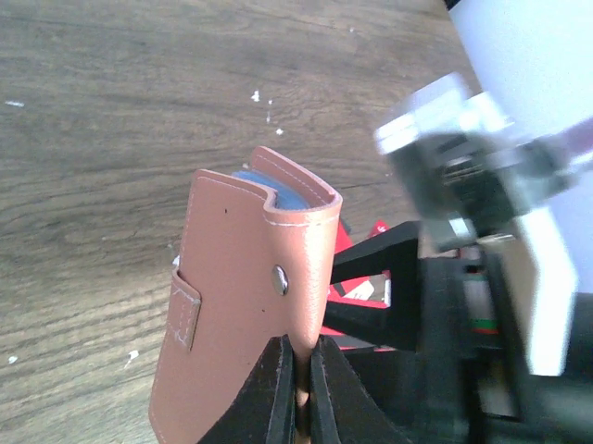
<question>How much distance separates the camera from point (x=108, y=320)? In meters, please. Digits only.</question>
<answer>0.253</answer>
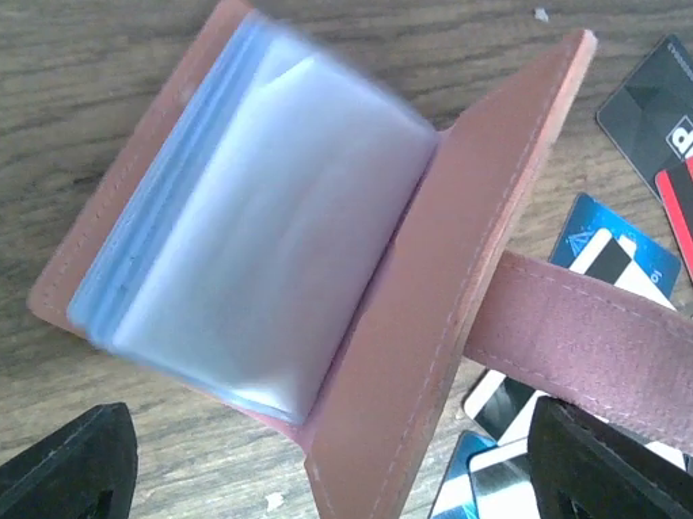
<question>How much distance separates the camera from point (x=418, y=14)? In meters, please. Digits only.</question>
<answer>0.177</answer>
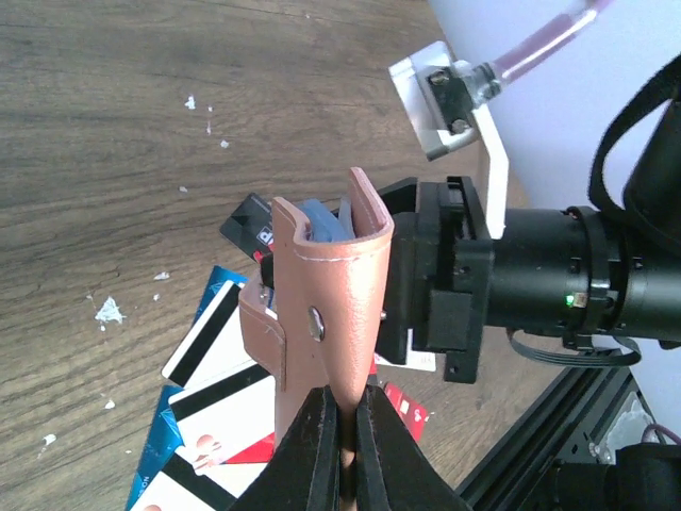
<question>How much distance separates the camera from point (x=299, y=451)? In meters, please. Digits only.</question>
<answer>0.063</answer>
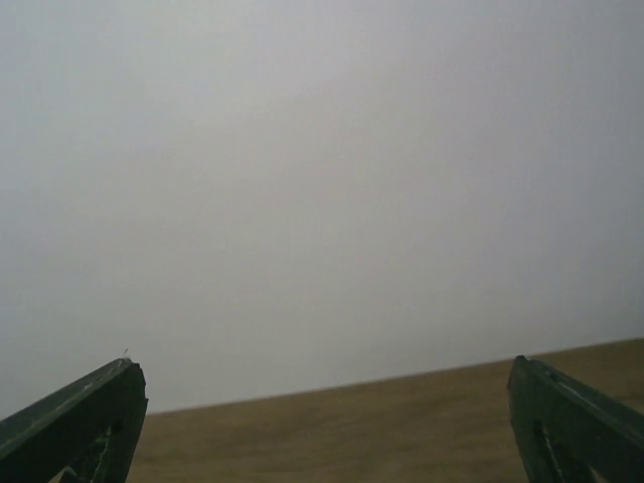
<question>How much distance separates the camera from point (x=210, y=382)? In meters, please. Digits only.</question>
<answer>0.614</answer>
